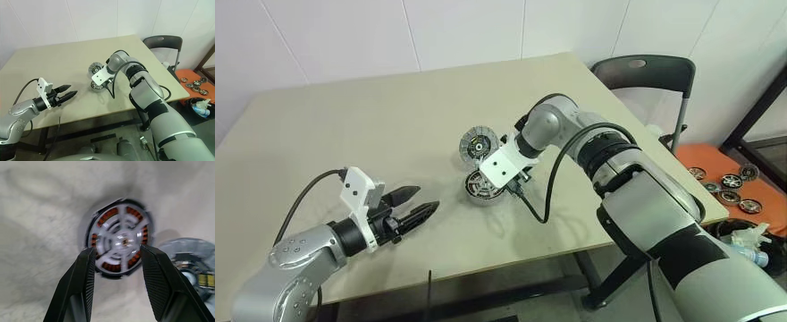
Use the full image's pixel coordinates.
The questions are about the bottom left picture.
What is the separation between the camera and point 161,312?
6.7 centimetres

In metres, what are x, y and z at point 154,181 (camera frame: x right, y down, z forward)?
(0.066, -0.080, 0.176)

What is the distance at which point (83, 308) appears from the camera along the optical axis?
6.4 cm

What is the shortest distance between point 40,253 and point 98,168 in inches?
4.15

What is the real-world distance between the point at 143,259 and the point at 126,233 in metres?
0.054

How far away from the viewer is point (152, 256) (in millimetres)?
79

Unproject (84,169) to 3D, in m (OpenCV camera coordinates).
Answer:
(-0.021, -0.072, 0.132)

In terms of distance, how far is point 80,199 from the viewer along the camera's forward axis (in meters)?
0.136

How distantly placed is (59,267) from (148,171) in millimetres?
160

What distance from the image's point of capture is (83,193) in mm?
136

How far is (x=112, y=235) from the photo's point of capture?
0.141 metres

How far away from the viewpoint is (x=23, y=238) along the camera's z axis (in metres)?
0.121

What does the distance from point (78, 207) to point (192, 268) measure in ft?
0.442

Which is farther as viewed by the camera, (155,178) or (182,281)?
(155,178)

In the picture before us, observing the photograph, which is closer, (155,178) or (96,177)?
(96,177)

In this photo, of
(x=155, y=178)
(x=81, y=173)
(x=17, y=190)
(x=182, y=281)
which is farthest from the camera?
(x=155, y=178)

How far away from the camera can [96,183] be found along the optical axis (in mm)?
140
